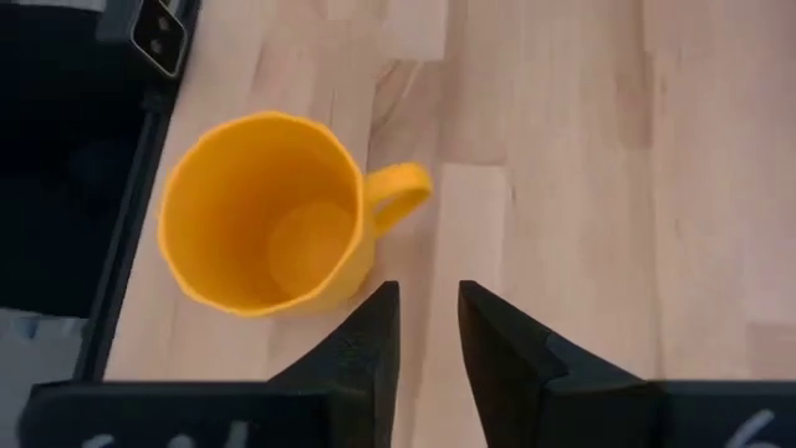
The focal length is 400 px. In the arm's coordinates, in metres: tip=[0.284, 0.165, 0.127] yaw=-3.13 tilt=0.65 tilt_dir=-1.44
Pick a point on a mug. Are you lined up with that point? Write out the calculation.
Mug: pixel (277, 215)
Spot straight below the gripper: (433, 321)
Offset right in the image ≈ -0.097 m
Offset up in the image ≈ 0.065 m
Image right, in the arm's axes = (cos(yaw), sin(yaw)) = (cos(-3.13), sin(-3.13)) = (-1.000, -0.012)
Image up, in the arm's axes = (-sin(yaw), cos(yaw)) = (0.012, -1.000)
Move = offset right × image right + offset up × image up = -0.097 × (-1.000, -0.012) + 0.065 × (0.012, -1.000) = (0.098, -0.064) m
Target = tip + move = (0.284, 0.165) + (0.098, -0.064) = (0.382, 0.101) m
Length of the move = √(0.098² + (-0.064)²) = 0.117 m
Lined up (within 0.02 m)? 0.117 ≥ 0.02, so no
